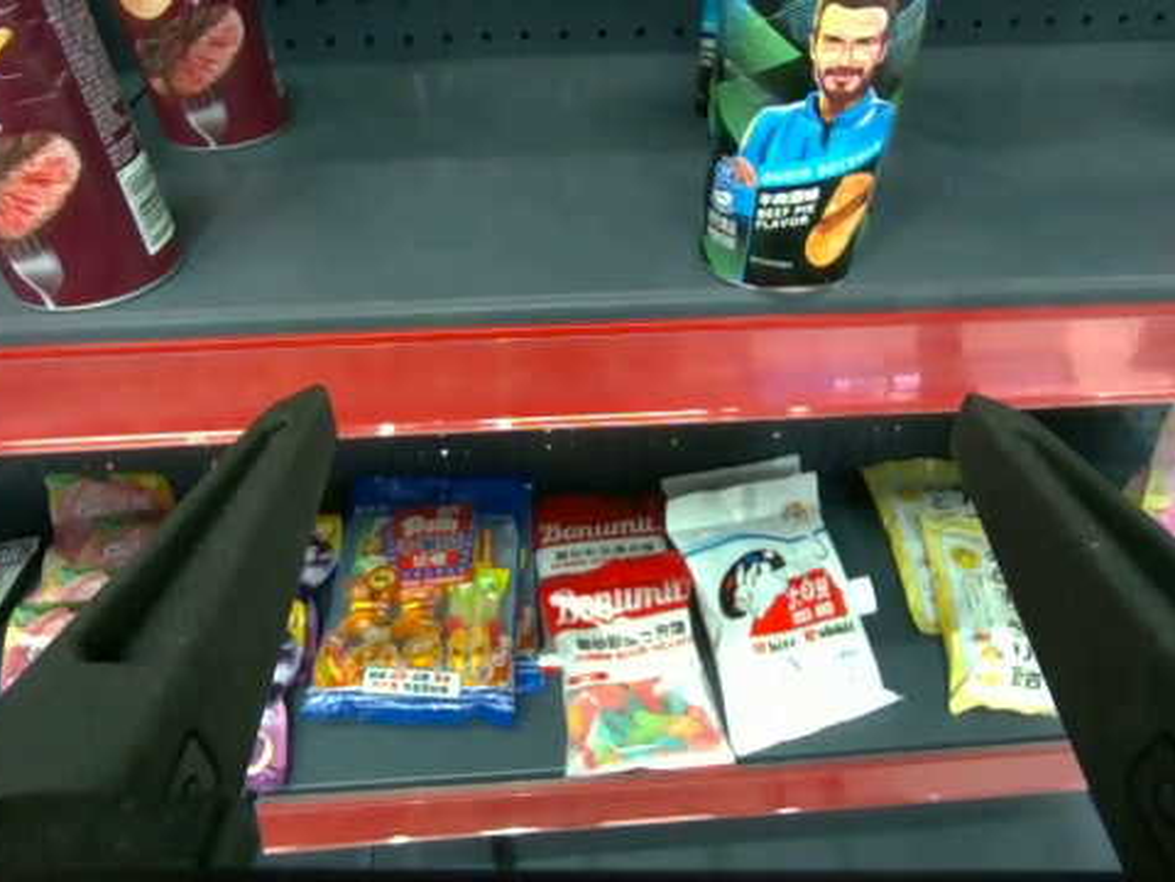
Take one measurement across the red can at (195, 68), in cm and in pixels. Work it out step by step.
True span ≈ 6.0 cm
Opposite edges: (147, 83), (267, 48)
Span in pixels = sqrt((267 - 147)^2 + (83 - 48)^2) = 125 px
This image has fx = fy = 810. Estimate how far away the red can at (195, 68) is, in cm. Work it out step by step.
Depth = focal length * true span / span in pixels = 810 * 6.0 / 125 = 38.9 cm
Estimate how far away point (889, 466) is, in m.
0.782
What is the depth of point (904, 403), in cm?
31.7
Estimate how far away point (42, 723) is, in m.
0.069
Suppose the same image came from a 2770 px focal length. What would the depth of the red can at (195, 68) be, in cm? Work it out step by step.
Depth = focal length * true span / span in pixels = 2770 * 6.0 / 125 = 133.0 cm
